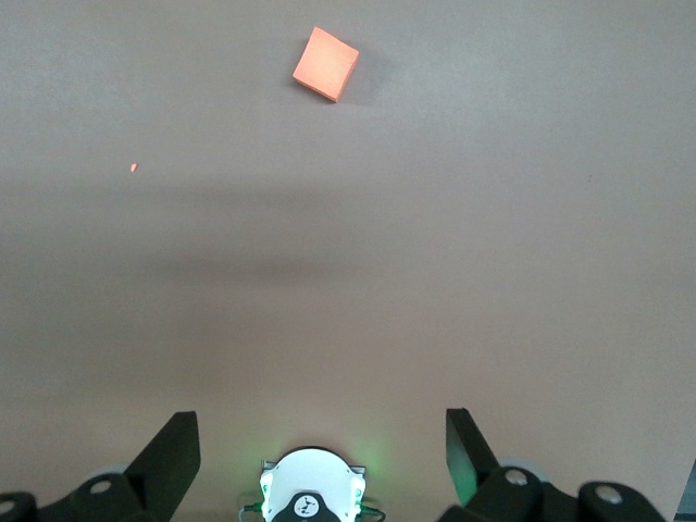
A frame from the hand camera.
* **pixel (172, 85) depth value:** 57.6 cm.
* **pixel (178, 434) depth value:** 13.2 cm.
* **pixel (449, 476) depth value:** 76.9 cm.
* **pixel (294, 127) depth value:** 59.0 cm.
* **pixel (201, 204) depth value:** 62.6 cm.
